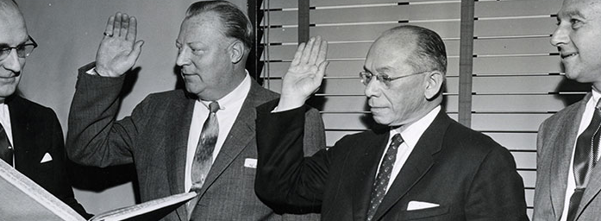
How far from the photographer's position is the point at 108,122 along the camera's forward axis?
284cm

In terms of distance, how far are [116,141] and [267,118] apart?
2.82 feet

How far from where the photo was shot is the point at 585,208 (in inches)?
83.6

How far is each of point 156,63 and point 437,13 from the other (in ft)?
5.14

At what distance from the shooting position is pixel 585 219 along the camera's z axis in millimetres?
2113

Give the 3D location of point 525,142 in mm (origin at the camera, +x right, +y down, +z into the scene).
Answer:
(1150, 161, 3207)

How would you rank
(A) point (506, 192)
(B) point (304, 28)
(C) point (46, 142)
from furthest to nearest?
(B) point (304, 28), (C) point (46, 142), (A) point (506, 192)

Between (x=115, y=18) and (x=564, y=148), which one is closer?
(x=564, y=148)

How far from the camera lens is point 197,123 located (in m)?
2.84

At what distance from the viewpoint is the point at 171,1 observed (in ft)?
11.5

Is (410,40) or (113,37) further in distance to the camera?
(113,37)

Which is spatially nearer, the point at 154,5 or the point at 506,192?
the point at 506,192

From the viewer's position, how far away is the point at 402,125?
2.44 meters

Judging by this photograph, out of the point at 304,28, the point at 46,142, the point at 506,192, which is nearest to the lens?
the point at 506,192

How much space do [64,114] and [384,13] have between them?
198 centimetres

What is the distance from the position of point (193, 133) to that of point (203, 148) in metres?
0.13

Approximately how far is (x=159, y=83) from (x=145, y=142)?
0.73 meters

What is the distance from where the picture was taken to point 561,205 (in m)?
2.23

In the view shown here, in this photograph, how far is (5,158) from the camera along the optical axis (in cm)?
252

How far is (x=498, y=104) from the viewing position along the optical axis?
10.6 feet

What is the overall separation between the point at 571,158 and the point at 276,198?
3.70 feet

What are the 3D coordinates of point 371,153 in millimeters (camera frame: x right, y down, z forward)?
(282, 170, 2493)

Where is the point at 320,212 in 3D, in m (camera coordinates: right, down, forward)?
(0.09, 0.45, 2.72)
